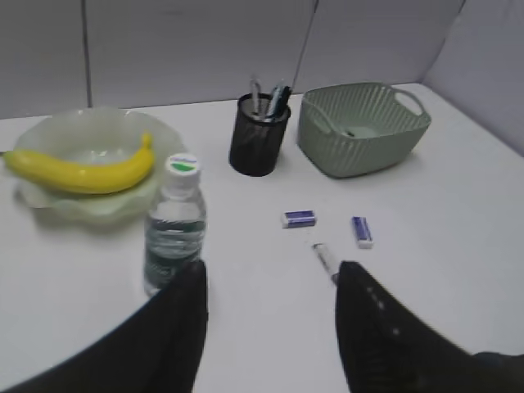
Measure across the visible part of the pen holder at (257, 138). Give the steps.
True size ≈ 7.3 cm
Opposite edges: (233, 130), (280, 144)
Apparent size = √((280 − 233)² + (144 − 130)²) = 49 px
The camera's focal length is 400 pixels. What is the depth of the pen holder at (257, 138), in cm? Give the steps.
Depth = focal length × true size / apparent size = 400 × 7.3 / 49 = 59.6 cm
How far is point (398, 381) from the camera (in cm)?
6.9
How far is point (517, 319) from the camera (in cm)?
51.2
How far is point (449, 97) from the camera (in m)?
0.966
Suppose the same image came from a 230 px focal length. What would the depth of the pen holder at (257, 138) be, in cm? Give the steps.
Depth = focal length × true size / apparent size = 230 × 7.3 / 49 = 34.3 cm
